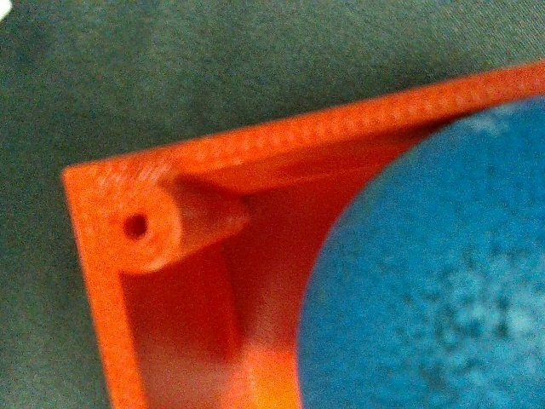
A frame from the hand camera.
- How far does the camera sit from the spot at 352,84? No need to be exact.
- That's 14 centimetres.
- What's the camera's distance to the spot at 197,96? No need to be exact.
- Roughly 14 centimetres.
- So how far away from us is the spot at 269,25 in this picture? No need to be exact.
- About 14 centimetres.
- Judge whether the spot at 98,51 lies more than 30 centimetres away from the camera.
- No
